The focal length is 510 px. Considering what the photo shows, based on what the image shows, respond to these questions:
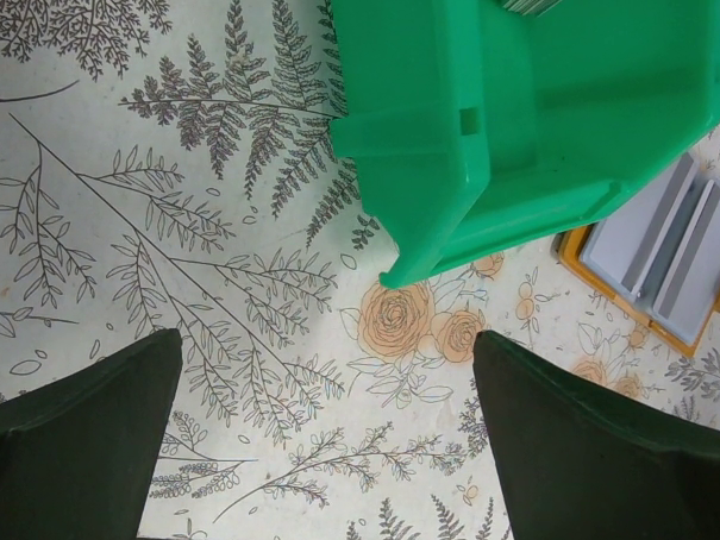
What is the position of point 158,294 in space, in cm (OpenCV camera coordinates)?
(-7.2, 0.9, 17.8)

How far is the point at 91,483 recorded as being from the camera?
3.63 inches

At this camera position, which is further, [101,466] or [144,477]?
[144,477]

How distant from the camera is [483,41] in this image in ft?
0.74

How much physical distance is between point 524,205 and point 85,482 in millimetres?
162

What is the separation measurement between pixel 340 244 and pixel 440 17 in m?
0.10

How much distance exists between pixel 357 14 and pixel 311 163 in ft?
0.18

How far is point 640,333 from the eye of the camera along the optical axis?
1.065 ft

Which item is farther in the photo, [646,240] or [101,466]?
[646,240]

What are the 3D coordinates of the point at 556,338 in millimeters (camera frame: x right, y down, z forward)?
(108, 38, 286)

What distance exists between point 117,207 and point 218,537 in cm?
13.8

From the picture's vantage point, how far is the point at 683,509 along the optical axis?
0.06 meters

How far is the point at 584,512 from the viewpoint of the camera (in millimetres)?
87

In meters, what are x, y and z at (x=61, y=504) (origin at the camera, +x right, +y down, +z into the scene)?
(-0.050, 0.040, 0.082)

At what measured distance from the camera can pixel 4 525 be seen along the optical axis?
6.8cm

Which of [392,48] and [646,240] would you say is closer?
[392,48]

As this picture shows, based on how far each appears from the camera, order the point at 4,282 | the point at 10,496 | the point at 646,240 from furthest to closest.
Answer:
the point at 646,240 → the point at 4,282 → the point at 10,496

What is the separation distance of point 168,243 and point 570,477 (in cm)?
14.3

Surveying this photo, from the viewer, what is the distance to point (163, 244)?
0.18 meters

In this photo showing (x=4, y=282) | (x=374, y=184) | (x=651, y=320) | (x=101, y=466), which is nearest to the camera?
(x=101, y=466)

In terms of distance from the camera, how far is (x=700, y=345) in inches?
14.21

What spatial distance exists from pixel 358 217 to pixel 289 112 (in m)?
0.05

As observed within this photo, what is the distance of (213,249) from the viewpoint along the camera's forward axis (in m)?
0.18
